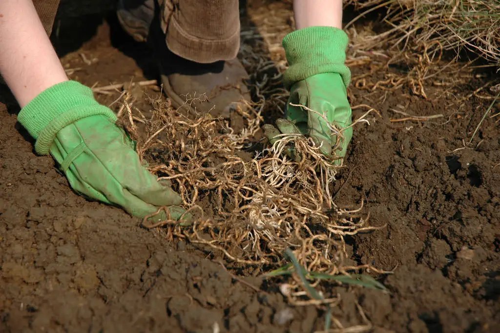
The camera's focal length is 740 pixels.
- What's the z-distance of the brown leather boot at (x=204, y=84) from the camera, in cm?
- 117.2 centimetres
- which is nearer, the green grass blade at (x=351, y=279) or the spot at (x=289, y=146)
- the green grass blade at (x=351, y=279)
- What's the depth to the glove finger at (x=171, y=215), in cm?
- 92.0 centimetres
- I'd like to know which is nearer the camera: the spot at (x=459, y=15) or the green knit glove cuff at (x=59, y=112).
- the green knit glove cuff at (x=59, y=112)
